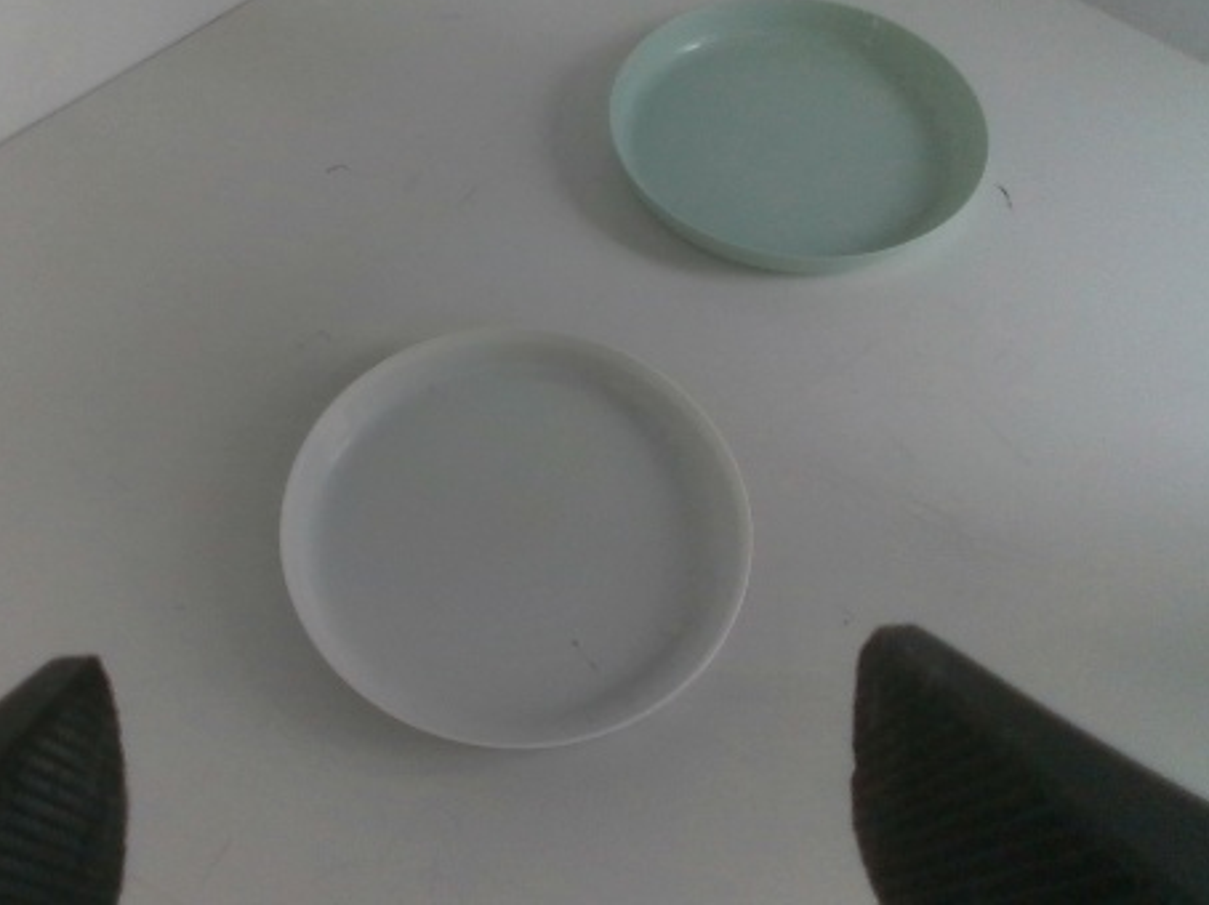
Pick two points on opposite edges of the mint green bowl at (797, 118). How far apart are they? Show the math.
Real size ≈ 19.3 cm
Opposite edges: (613, 135), (986, 135)
Apparent size = 986 - 613 = 373 px
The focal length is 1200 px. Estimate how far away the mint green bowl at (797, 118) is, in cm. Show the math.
Distance = focal length * real size / apparent size = 1200 * 19.3 / 373 = 62.1 cm
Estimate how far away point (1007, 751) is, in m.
0.091
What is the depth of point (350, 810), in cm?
45.0
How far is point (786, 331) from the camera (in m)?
0.581
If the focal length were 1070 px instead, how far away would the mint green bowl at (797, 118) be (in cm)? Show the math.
Distance = focal length * real size / apparent size = 1070 * 19.3 / 373 = 55.4 cm
